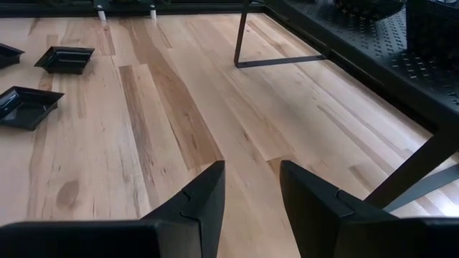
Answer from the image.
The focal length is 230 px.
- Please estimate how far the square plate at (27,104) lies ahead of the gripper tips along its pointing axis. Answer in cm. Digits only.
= 17.5
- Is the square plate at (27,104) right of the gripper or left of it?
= left
